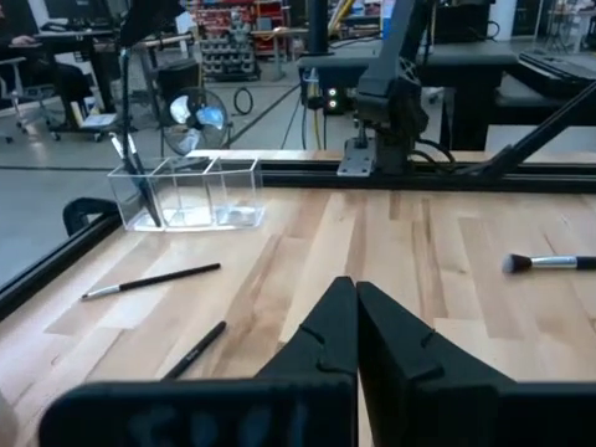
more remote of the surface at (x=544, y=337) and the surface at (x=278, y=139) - the surface at (x=278, y=139)
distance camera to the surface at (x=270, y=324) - 360 millimetres
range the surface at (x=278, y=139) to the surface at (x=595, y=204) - 2880 millimetres
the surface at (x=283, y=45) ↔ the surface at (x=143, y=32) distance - 4977 millimetres
